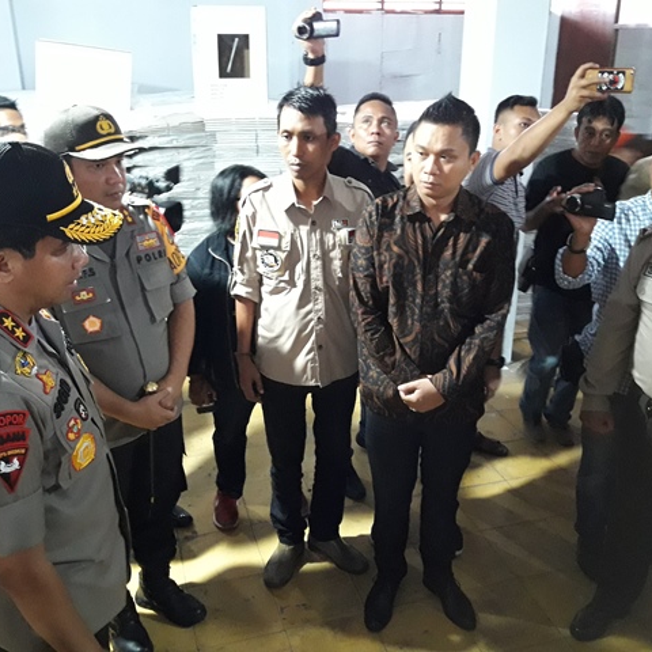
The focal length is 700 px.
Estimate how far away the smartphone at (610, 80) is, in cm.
219.0
